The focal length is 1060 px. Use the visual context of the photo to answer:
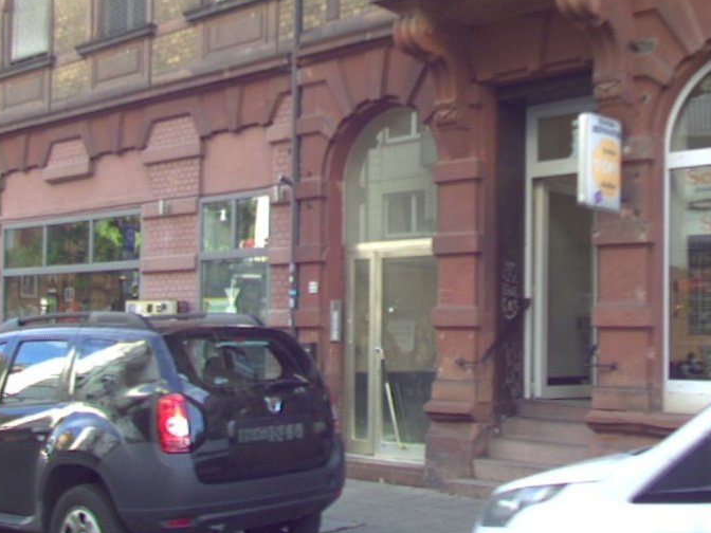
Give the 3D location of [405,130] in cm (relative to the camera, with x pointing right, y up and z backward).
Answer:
(59, 155, -1246)

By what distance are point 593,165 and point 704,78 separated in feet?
4.97

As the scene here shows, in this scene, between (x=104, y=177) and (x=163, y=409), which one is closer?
(x=163, y=409)

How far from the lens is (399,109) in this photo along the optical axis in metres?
11.0

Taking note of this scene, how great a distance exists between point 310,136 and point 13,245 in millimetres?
6772

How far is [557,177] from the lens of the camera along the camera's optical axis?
34.0 feet

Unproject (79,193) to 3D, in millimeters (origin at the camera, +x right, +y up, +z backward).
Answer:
(-3854, 997, -14776)

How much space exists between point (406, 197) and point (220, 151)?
7.65 feet

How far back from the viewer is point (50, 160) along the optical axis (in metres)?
15.2

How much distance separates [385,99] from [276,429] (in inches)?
211

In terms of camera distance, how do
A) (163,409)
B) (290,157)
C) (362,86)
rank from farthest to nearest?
1. (290,157)
2. (362,86)
3. (163,409)

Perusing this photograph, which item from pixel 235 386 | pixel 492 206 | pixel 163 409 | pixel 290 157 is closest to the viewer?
pixel 163 409

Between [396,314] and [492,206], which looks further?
[396,314]

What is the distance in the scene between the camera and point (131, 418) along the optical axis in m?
5.82

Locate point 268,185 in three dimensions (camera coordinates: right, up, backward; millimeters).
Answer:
(-1014, 909, -12209)

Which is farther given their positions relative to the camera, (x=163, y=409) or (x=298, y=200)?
(x=298, y=200)

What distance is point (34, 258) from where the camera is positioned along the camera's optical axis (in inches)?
645

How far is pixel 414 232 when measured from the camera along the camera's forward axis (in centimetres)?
1258

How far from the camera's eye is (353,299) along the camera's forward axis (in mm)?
11389

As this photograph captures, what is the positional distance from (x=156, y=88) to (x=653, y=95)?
273 inches

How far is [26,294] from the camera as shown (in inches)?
644

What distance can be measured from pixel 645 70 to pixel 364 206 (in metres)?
3.91

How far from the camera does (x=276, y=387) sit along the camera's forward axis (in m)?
6.31
